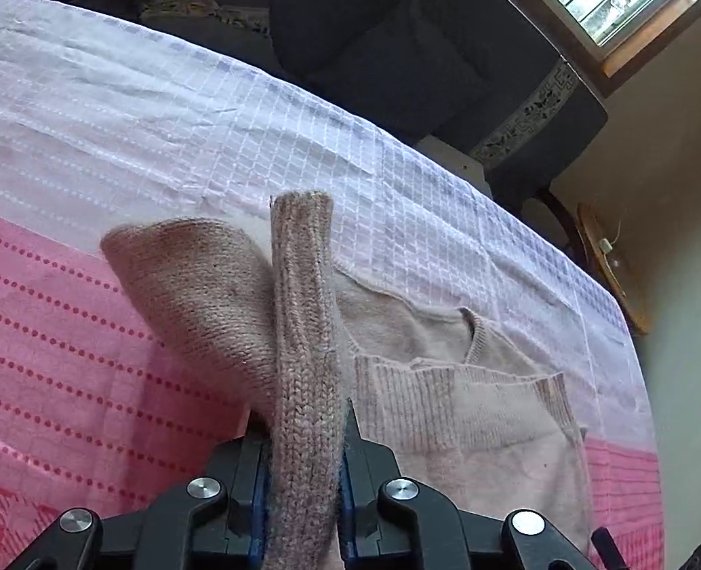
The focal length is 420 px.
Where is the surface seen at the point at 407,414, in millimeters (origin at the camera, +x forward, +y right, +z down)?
(240, 35, 77)

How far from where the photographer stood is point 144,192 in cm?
23.4

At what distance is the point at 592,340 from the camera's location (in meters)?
0.564

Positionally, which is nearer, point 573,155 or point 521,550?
point 521,550

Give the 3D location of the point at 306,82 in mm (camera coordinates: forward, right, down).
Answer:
(1020, -105, -544)

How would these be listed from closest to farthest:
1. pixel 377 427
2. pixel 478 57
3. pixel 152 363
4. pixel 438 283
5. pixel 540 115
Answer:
pixel 152 363
pixel 377 427
pixel 438 283
pixel 478 57
pixel 540 115

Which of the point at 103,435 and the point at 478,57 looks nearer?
the point at 103,435

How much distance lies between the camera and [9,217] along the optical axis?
0.171m

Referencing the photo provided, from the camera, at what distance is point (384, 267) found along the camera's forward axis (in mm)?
334

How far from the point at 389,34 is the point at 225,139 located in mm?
848

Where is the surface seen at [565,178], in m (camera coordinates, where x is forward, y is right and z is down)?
(1.477, 0.873, -0.428)

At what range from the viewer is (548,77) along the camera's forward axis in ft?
3.515

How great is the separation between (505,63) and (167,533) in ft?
4.252

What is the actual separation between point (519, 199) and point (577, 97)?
0.435 metres

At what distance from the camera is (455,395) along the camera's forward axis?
26.7 centimetres

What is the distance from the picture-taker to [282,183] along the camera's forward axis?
0.312m

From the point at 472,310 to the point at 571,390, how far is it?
0.199 meters

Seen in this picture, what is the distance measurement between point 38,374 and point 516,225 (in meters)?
0.573

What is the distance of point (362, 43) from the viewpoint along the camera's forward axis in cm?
95.6

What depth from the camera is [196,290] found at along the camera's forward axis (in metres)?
0.106

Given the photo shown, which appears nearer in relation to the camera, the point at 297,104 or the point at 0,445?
the point at 0,445

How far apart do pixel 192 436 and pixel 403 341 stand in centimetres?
16.5

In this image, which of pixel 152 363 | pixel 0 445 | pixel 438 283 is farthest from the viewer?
pixel 438 283
